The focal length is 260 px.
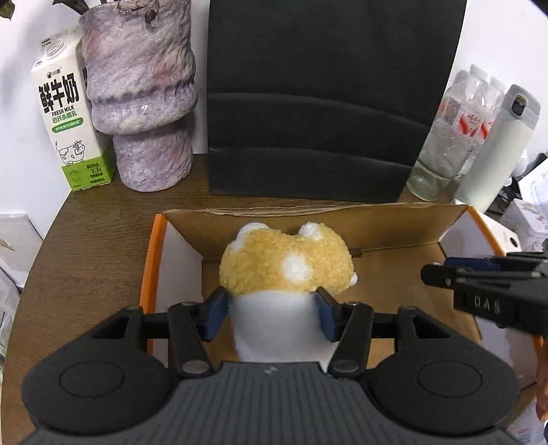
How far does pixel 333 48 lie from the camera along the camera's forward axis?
0.20 m

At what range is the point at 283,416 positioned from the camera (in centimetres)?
4.3

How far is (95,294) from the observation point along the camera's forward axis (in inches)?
8.19

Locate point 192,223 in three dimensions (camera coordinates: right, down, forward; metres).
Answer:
(-0.064, -0.005, 0.201)

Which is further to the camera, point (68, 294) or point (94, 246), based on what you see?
point (94, 246)

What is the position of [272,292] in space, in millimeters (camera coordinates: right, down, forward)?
(0, 33, 133)

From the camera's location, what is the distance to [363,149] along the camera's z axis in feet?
0.92

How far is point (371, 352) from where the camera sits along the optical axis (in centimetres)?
19.4

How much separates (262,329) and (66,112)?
329 millimetres

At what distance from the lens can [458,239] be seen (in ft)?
0.83

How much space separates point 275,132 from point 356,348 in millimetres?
242

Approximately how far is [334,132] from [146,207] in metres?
0.24

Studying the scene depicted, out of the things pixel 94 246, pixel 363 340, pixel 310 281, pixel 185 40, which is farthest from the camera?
pixel 94 246

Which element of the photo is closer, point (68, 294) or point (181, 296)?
point (181, 296)

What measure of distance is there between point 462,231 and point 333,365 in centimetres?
28.5

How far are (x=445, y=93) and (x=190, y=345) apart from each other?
1.590ft

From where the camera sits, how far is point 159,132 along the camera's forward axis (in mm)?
258

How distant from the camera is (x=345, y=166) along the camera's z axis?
0.30 metres

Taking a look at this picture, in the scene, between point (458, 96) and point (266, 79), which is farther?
point (458, 96)

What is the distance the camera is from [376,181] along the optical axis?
0.31m

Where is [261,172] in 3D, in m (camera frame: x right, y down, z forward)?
(-0.012, -0.067, 0.299)

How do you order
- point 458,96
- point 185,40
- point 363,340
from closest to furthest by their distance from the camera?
point 363,340 → point 185,40 → point 458,96
